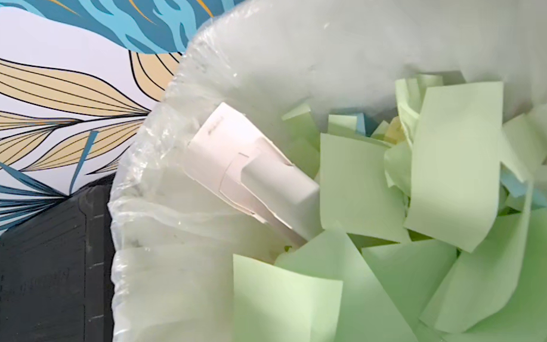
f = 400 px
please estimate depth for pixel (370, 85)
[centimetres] 26.2 centimetres
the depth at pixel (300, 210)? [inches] 9.3 inches
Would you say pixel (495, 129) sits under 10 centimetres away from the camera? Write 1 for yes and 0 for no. 0
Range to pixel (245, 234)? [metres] 0.256 metres
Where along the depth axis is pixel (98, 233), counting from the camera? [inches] 22.7 inches
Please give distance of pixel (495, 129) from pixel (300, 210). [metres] 0.104 metres
